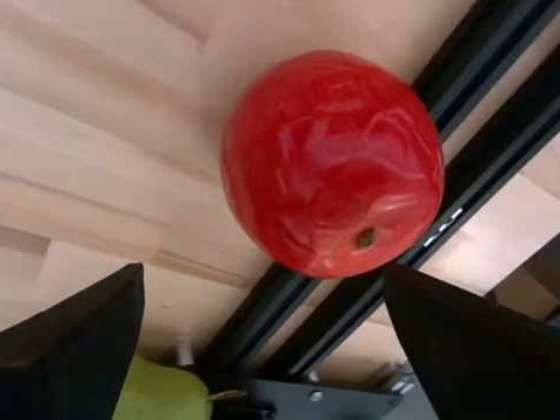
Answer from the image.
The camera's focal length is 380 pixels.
Input: depth from camera for the apple
(Unit: millimeters)
Output: 110
Input: How wide is the apple, so I know how far to open the claw, in millimeters?
Output: 76
